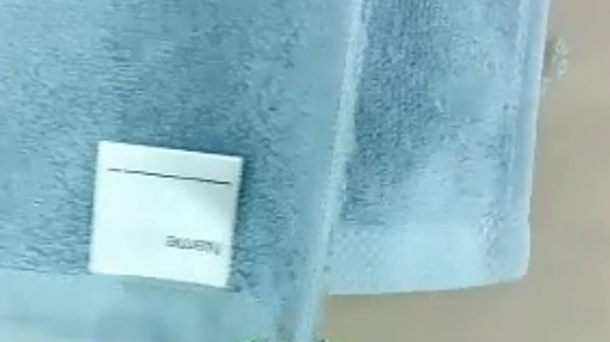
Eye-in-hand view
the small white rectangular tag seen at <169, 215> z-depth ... 19.2cm
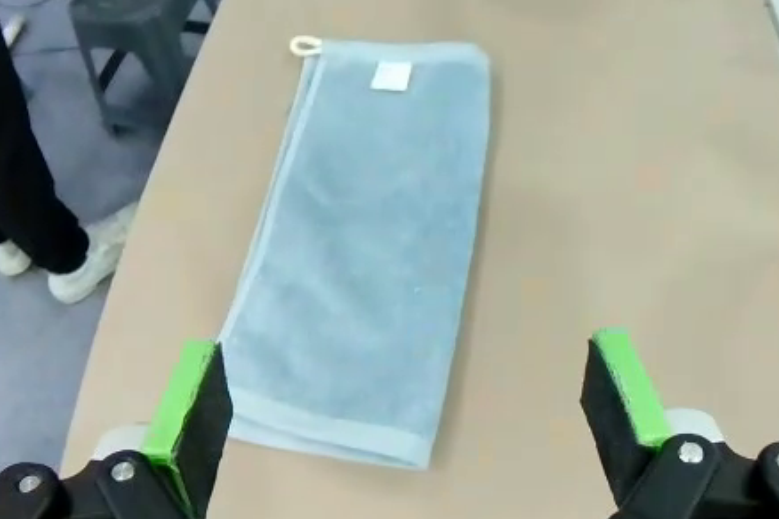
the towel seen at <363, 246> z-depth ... 49.2cm
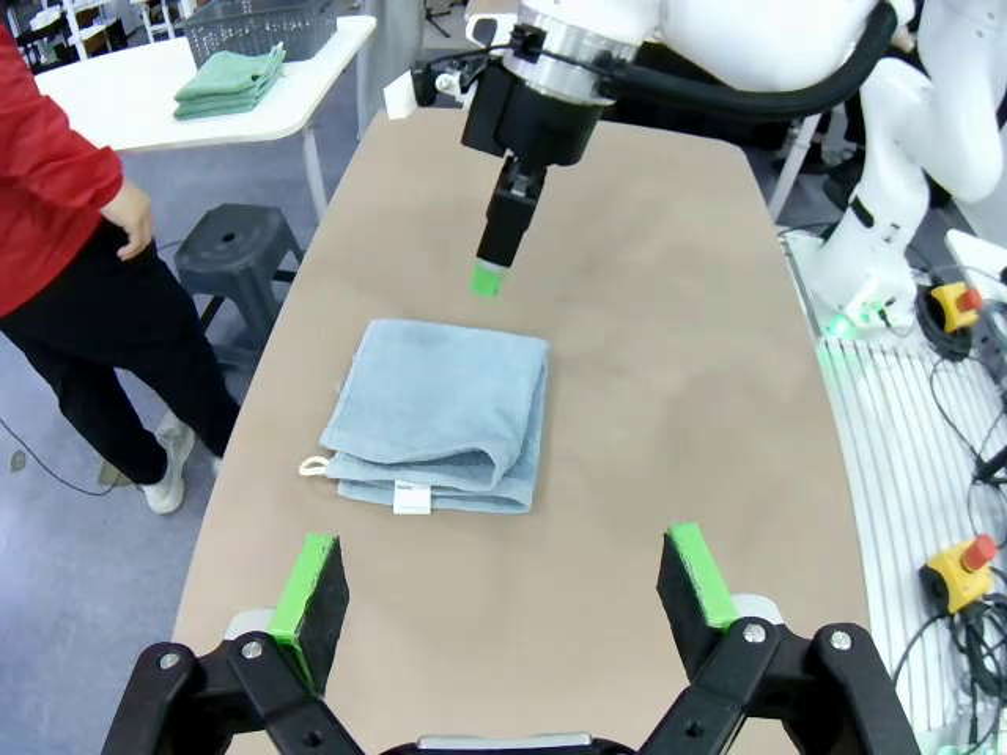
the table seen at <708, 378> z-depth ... 55.8cm
